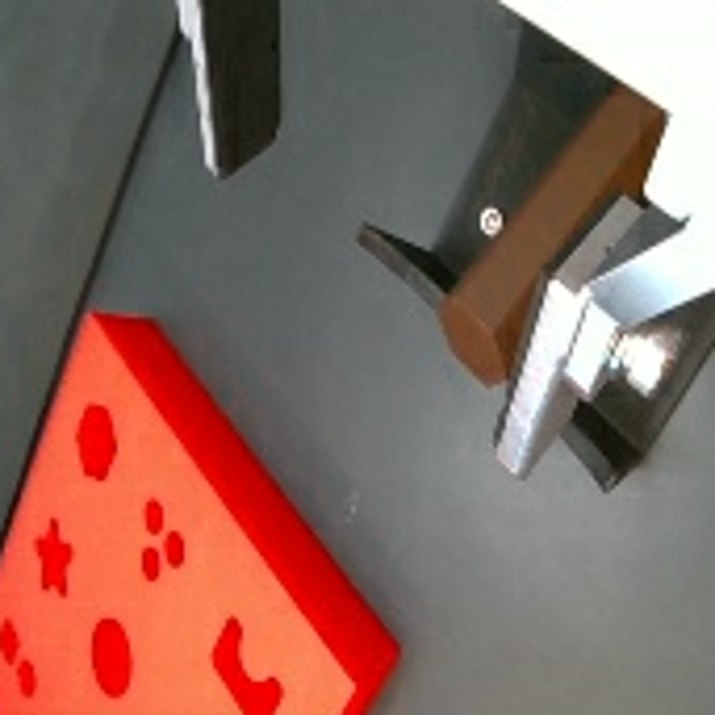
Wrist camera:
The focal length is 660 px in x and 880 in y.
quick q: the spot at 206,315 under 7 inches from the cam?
No.
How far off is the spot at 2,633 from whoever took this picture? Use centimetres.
42.9 centimetres.
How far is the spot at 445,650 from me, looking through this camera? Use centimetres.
32.5 centimetres.
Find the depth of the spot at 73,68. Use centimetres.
40.7 centimetres.
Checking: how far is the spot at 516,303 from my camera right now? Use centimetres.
23.0 centimetres.
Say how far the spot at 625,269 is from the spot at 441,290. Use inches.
6.7 inches.
